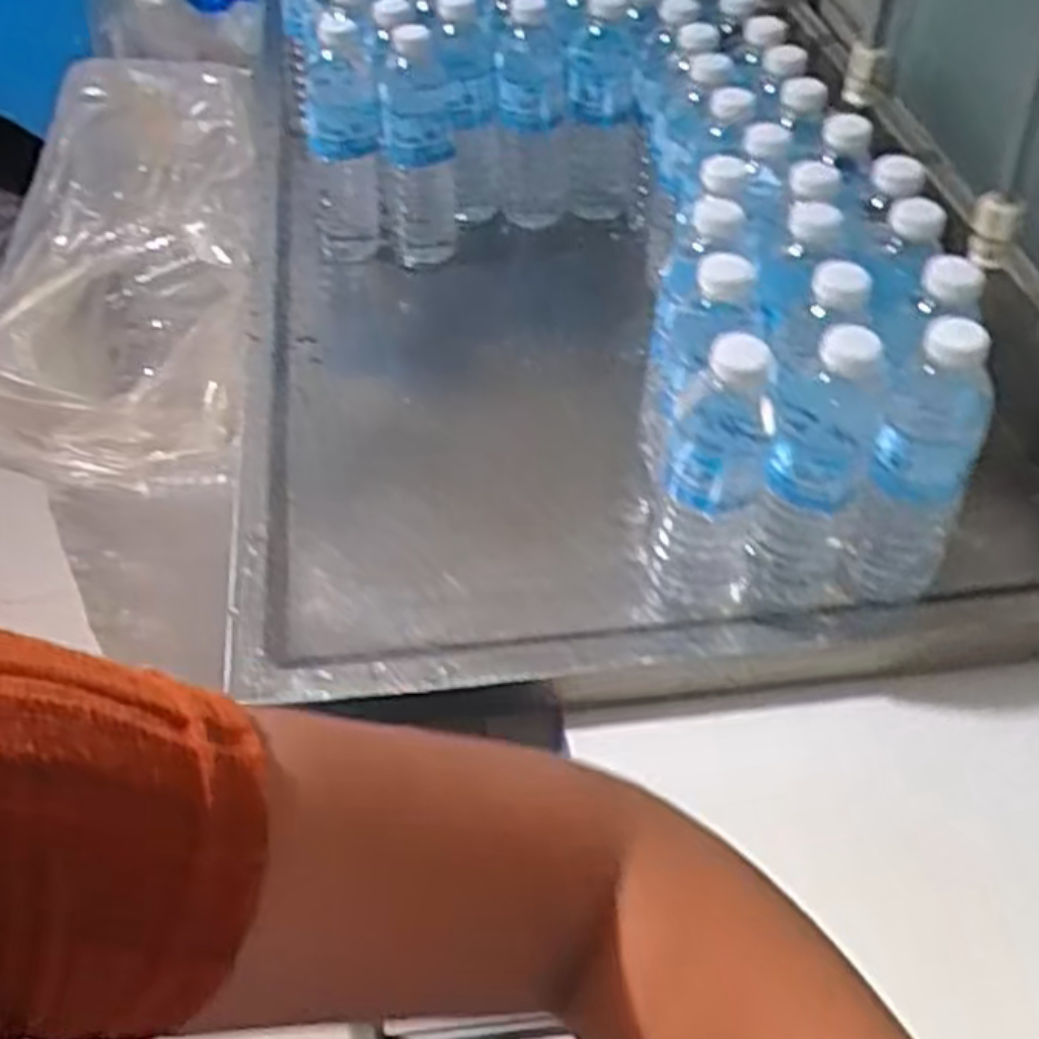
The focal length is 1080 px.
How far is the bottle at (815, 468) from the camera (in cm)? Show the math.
Edges: (845, 324), (789, 611)
True size ≈ 17.9 cm
Size in pixels = √((845 - 789)² + (611 - 324)²) = 292 px
Depth = focal length × true size / size in pixels = 1080 × 17.9 / 292 = 66.2 cm
